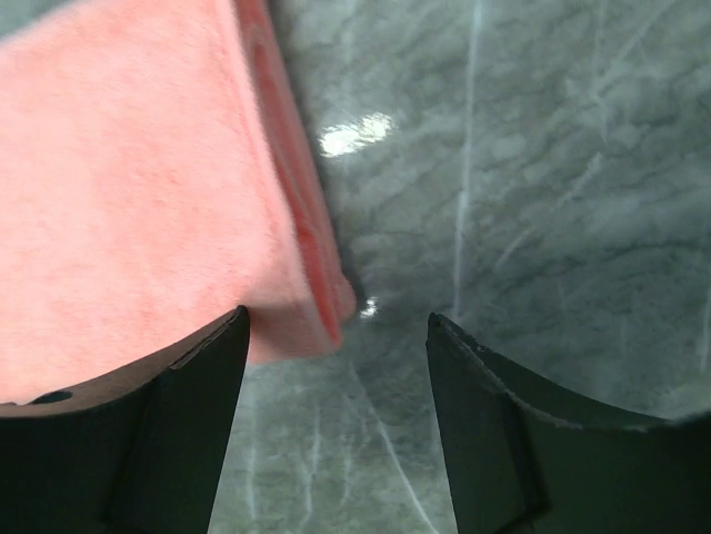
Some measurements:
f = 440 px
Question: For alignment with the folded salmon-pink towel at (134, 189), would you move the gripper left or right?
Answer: left

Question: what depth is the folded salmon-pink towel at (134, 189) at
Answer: 15.2 centimeters

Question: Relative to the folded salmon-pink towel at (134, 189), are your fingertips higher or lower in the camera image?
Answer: lower

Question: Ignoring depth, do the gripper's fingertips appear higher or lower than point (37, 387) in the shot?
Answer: higher

